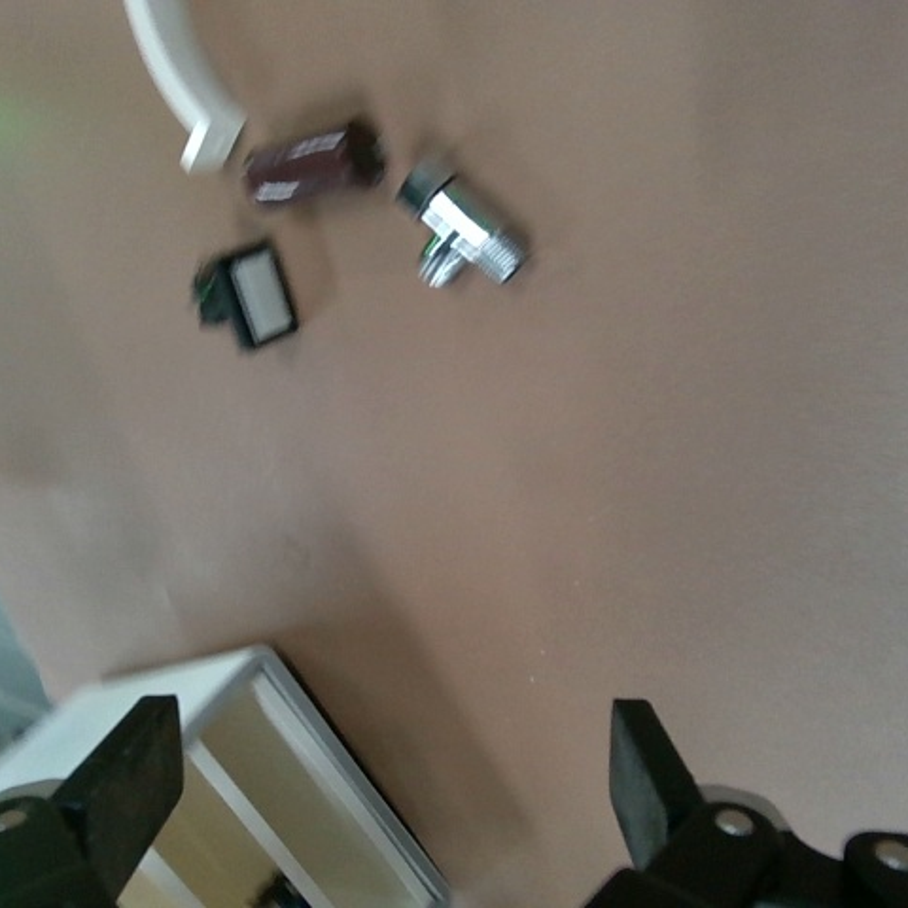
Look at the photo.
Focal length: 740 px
Should the end effector go left or right so it's aligned with the silver fitting at (466, 227)? Reply in plain English.
Answer: Right, judging by the image.
How far into the scene is the silver fitting at (466, 227), counting from the camera? Roughly is fine. Reply in plain English.
Answer: 12 in from the camera.
